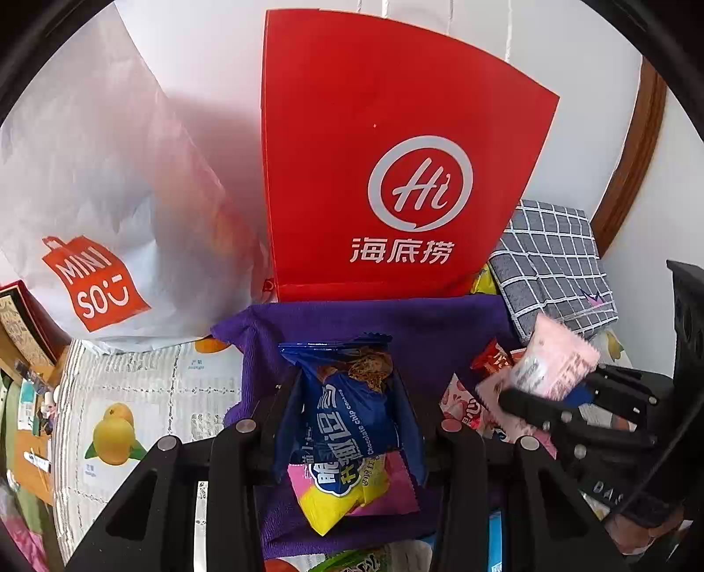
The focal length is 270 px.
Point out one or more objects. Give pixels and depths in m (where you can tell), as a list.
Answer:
- blue chocolate chip cookie packet (348, 396): 0.104 m
- white Miniso plastic bag (110, 198)
- fruit-print cover (132, 396): 0.193 m
- red Hi paper bag (396, 154): 0.157 m
- purple cloth (423, 330): 0.279 m

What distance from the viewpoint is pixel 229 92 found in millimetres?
189

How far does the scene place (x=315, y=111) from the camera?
0.416 feet

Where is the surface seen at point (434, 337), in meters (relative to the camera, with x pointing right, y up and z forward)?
(0.093, -0.034, 0.279)

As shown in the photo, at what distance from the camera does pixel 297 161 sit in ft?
0.50

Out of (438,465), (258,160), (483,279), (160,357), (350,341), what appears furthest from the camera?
(483,279)

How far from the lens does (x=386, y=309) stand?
0.26 metres

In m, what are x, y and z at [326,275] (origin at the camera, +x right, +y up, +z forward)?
(-0.019, 0.027, 0.242)

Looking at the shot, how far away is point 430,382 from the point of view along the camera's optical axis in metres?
0.25

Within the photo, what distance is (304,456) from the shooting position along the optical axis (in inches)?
3.93

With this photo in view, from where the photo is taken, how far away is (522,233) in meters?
0.33

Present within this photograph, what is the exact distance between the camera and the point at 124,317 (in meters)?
0.17

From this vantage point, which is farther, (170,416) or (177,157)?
(170,416)

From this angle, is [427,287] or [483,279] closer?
[427,287]

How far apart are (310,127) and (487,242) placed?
0.20m

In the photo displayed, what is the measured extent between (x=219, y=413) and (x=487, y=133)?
1.020 feet

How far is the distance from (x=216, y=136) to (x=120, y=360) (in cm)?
26.2

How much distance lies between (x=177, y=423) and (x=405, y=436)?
0.682 feet
